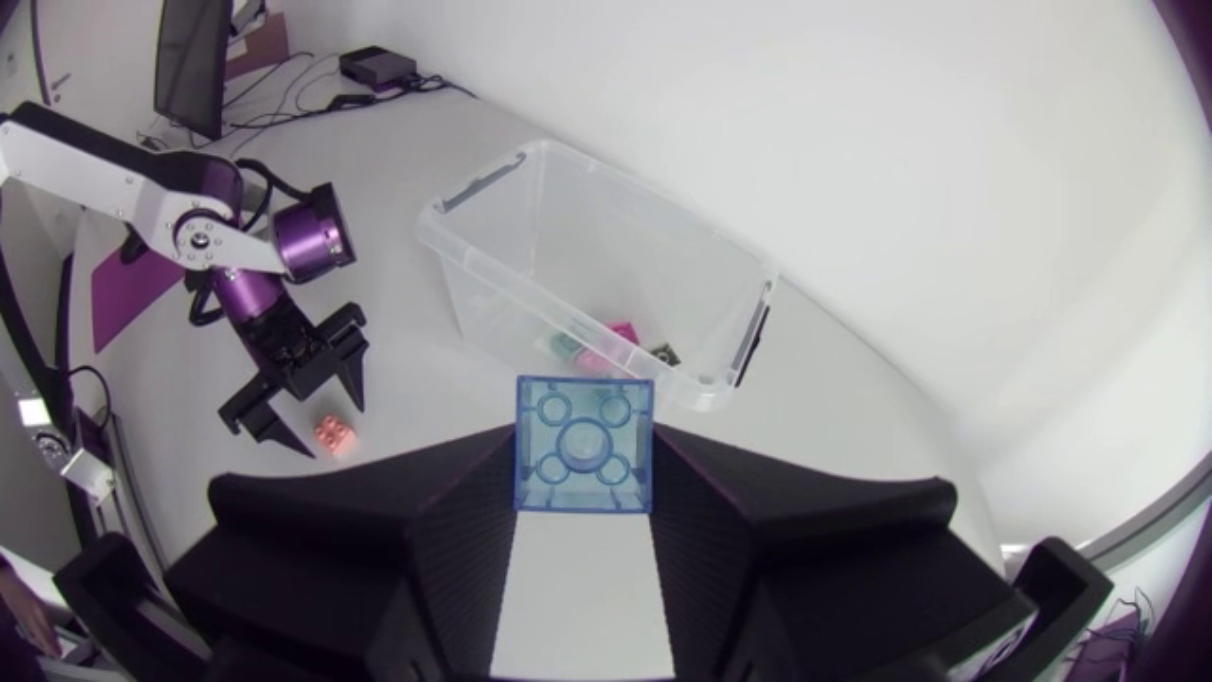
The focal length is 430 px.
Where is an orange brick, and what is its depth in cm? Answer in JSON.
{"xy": [336, 434], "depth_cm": 35.4}
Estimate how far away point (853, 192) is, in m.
0.498
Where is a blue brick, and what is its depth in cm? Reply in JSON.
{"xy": [586, 446], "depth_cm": 9.9}
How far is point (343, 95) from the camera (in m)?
0.786
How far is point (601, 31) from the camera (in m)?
0.592
